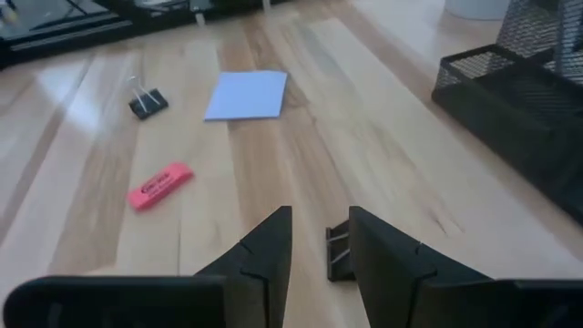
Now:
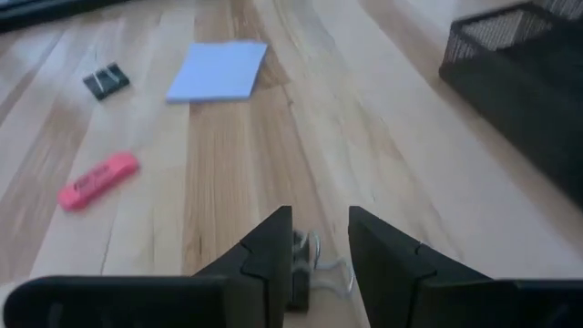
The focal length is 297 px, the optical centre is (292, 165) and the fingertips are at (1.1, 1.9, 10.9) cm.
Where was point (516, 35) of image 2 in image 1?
[488, 68]
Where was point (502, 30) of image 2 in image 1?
[477, 64]
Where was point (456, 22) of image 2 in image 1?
[444, 58]
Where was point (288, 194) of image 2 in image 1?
[325, 193]
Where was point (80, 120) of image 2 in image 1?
[128, 137]
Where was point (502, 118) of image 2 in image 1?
[483, 130]
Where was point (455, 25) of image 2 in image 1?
[443, 60]
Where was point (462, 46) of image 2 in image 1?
[448, 74]
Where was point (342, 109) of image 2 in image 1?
[357, 124]
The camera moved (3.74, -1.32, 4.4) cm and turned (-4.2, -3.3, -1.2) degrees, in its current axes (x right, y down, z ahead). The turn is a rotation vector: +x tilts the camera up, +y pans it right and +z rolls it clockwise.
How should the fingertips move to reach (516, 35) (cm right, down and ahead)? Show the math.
In image 1: (488, 68)
Lens distortion: small
Without the rotation = (488, 68) rotated by (4.2, 3.3, 1.2) degrees = (522, 43)
Shift in y = 43 - 35 = 8 px, too small to triangulate
Estimated depth ≈ 18.2 cm
Right of the camera ≈ 14.0 cm
Down from the camera ≈ -8.0 cm
From the fingertips = (right, down, depth) - fingertips = (14.0, -8.0, 18.2) - (1.1, 1.9, 10.9) = (12.9, -9.9, 7.3) cm
Between the fingers? no
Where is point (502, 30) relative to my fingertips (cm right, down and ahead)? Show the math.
In image 1: (477, 64)
Lens distortion: small
Without the rotation = (477, 64) rotated by (4.2, 3.3, 1.2) degrees = (510, 39)
Shift in y = 39 - 30 = 9 px, too small to triangulate
Estimated depth ≈ 18.3 cm
Right of the camera ≈ 13.1 cm
Down from the camera ≈ -8.4 cm
From the fingertips = (right, down, depth) - fingertips = (13.1, -8.4, 18.3) - (1.1, 1.9, 10.9) = (12.0, -10.3, 7.4) cm
Between the fingers? no
